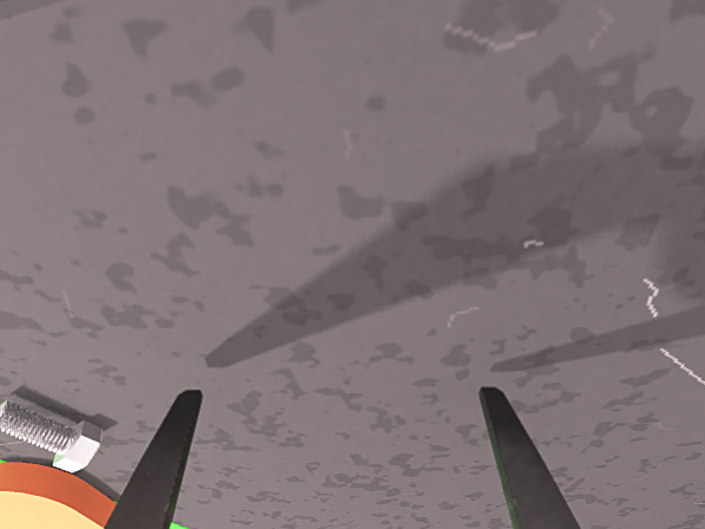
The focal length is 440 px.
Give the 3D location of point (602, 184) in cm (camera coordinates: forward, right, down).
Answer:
(8.3, 4.7, -1.5)

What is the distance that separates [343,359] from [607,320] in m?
0.067

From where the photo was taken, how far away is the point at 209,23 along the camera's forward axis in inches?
2.56

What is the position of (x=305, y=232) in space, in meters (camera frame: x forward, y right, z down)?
(0.090, -0.010, -0.007)

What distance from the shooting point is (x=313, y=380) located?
12.5cm

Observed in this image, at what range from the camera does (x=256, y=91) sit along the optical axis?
0.072 metres

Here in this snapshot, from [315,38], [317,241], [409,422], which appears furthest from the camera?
[409,422]

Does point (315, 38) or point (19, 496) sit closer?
point (315, 38)

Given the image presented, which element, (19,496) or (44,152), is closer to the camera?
(44,152)

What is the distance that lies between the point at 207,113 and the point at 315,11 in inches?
0.96

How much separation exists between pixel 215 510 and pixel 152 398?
0.291 feet

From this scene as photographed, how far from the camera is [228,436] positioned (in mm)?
147

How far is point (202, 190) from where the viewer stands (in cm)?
8.4

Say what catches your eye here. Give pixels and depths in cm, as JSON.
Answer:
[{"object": "bolt", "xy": [50, 435], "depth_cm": 13.1}, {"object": "tray", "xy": [33, 520], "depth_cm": 18.8}]

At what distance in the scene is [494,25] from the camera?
0.066m

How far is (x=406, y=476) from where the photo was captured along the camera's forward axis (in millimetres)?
167

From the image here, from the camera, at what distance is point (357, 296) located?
4.05 inches
